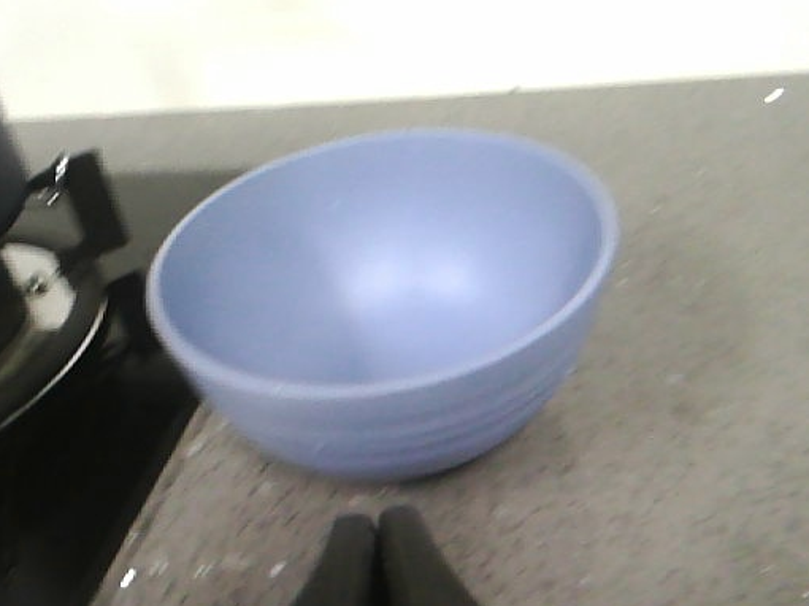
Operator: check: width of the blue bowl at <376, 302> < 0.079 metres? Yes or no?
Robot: no
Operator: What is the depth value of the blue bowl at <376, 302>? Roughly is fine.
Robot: Roughly 32 centimetres from the viewpoint.
